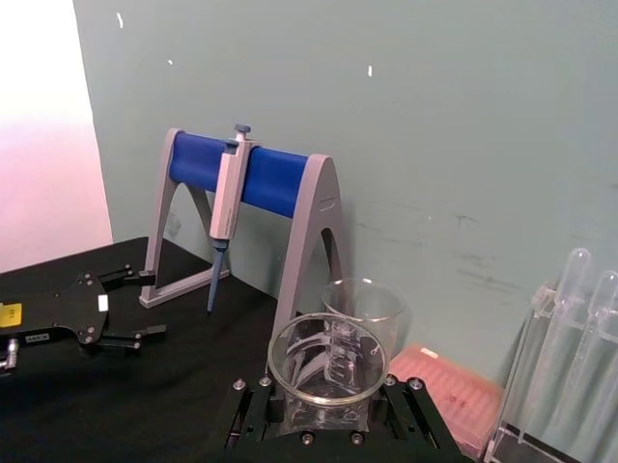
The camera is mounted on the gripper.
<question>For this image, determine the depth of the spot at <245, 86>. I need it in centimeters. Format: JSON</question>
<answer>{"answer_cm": 56.7}</answer>
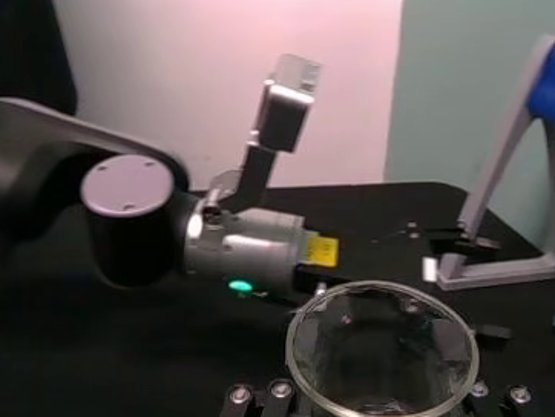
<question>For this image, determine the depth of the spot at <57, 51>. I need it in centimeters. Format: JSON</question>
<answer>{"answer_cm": 85.6}</answer>
